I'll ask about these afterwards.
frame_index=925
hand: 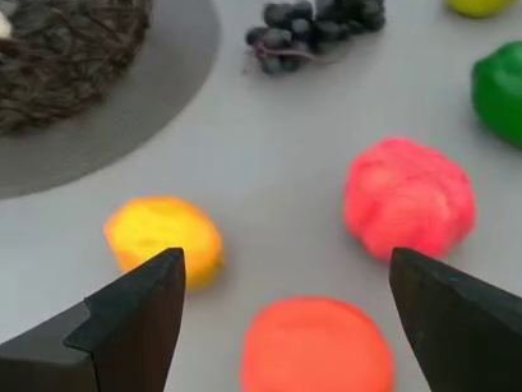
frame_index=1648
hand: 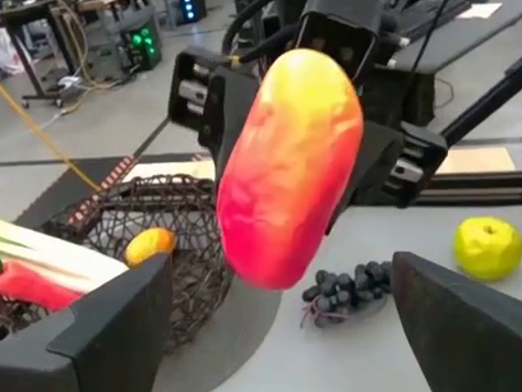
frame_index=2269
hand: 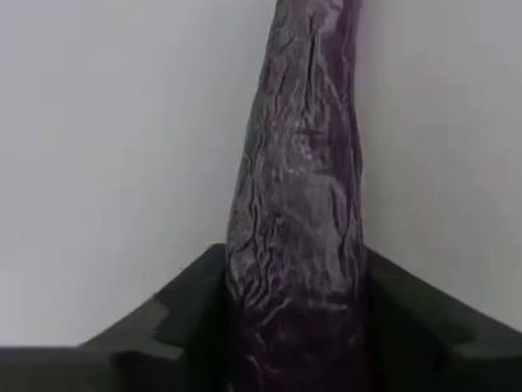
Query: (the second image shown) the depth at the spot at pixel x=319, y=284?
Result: roughly 496 mm
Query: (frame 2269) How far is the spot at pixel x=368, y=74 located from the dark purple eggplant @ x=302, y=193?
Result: roughly 49 mm
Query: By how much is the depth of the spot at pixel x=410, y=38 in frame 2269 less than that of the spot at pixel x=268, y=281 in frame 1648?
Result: 94 mm
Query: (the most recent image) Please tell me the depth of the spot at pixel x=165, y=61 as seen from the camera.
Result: roughly 120 mm
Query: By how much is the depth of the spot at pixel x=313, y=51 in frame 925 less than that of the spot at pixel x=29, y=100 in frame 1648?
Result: 4375 mm
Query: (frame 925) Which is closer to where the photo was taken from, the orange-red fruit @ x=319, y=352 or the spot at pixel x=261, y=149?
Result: the orange-red fruit @ x=319, y=352
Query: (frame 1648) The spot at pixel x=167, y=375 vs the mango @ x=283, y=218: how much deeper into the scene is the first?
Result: roughly 279 mm
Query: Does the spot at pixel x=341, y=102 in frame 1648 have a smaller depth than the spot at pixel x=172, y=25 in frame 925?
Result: yes
